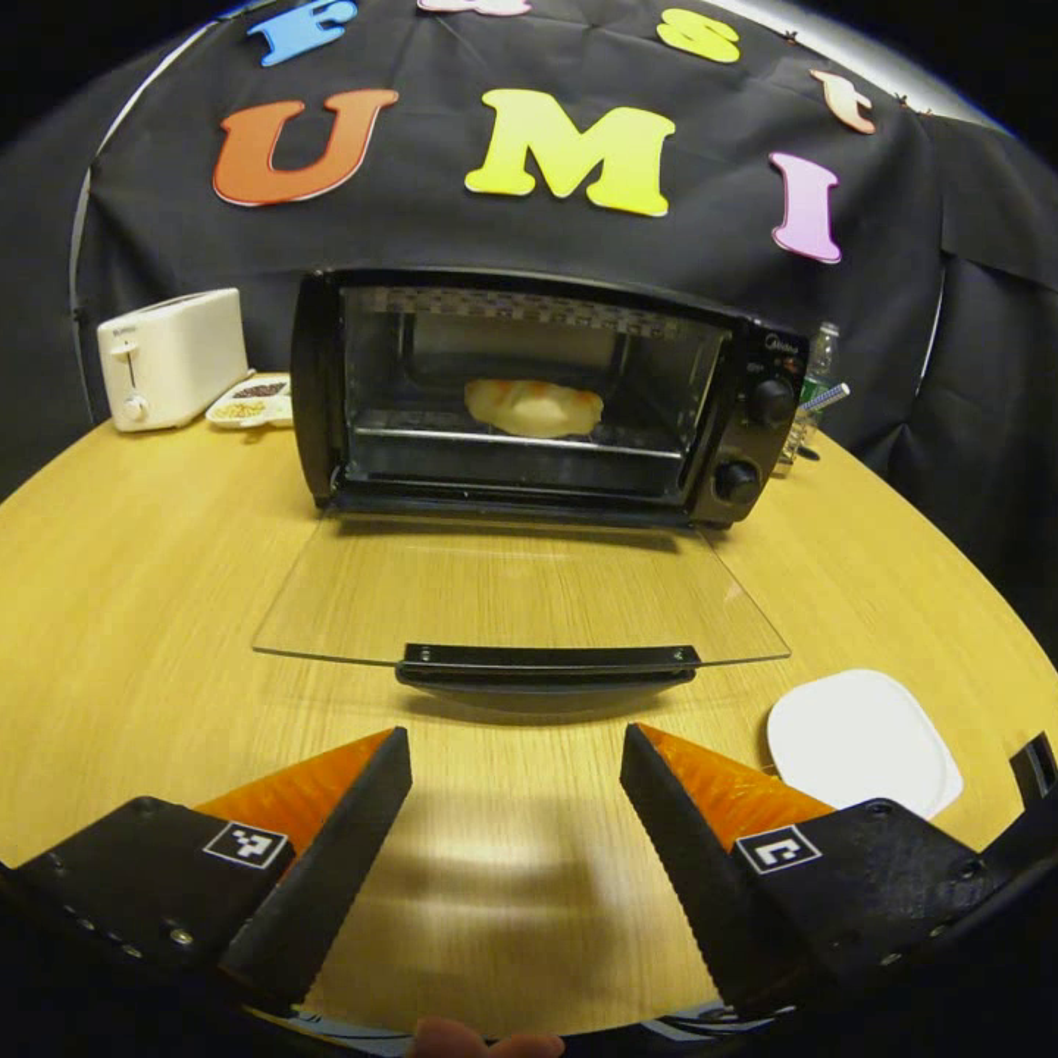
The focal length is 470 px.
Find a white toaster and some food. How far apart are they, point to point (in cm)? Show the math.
White toaster: pixel (172, 350), depth: about 34.5 cm
Food: pixel (531, 409), depth: about 30.3 cm
Offset across the image: about 39.8 cm
Depth offset = 34.5 - 30.3 = 4.2 cm
Straight-line distance = sqrt(offset across the image^2 + depth offset^2) = sqrt(39.8^2 + 4.2^2) = 40.0 cm
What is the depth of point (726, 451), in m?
0.302
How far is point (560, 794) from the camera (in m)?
0.179
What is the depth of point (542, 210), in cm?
55.0
